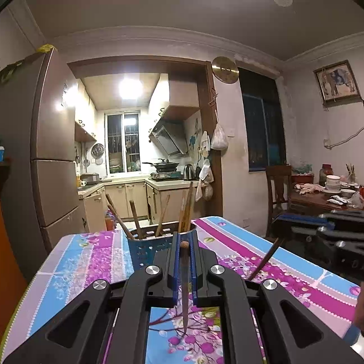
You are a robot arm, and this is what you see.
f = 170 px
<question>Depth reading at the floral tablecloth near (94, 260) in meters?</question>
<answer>0.46 meters</answer>
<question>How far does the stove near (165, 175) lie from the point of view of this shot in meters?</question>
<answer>2.37 meters</answer>
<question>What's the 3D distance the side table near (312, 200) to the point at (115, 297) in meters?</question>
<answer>1.24 meters</answer>
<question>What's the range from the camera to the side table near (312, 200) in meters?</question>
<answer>0.90 meters</answer>
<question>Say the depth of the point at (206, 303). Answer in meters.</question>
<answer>0.06 meters</answer>
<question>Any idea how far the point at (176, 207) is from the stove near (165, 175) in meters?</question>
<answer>0.64 meters</answer>
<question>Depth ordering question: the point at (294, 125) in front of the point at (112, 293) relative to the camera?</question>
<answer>no</answer>
